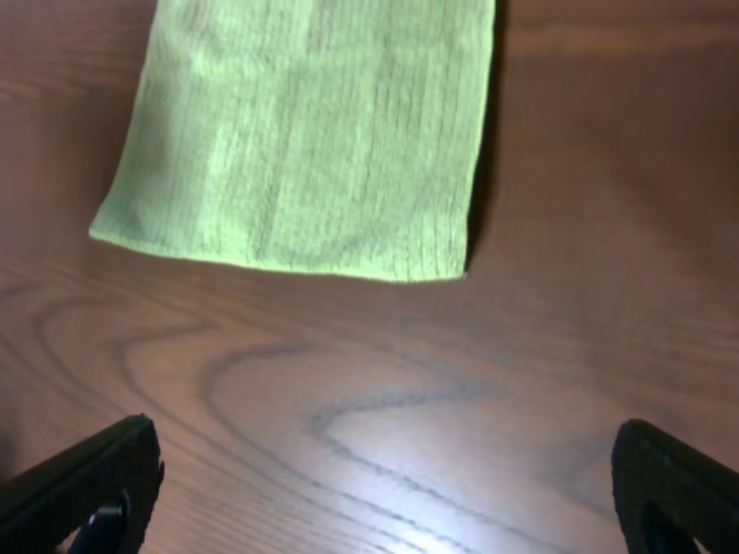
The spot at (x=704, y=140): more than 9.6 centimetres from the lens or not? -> yep
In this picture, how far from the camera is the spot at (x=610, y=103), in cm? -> roughly 24.9 centimetres
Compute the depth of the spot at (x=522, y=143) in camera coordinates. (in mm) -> roughly 267 millimetres
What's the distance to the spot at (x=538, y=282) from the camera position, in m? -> roughly 0.254 metres
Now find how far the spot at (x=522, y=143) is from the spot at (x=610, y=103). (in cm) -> roughly 4.6 centimetres
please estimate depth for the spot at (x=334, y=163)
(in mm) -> roughly 318 millimetres
